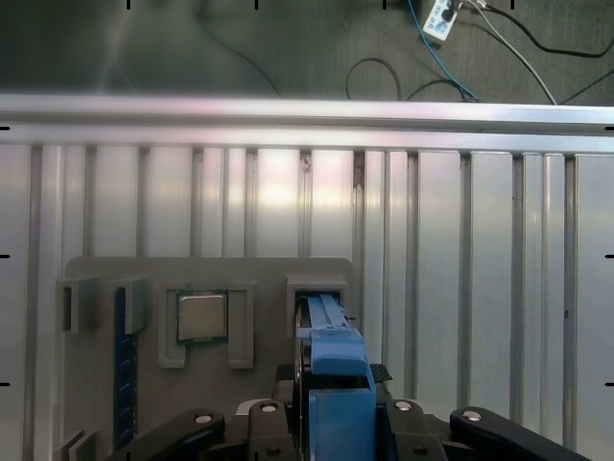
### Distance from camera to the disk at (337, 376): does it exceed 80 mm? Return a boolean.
True

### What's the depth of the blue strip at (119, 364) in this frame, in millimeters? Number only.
250

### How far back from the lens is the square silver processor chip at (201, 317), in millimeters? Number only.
262

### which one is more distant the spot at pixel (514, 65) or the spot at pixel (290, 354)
spot at pixel (514, 65)

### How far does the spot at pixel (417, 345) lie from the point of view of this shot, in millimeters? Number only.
281

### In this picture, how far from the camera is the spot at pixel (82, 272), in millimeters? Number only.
270

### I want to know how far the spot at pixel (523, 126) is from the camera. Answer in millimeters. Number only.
286

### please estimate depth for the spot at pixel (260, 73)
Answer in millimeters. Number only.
1129

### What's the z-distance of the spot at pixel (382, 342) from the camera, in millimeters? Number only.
282

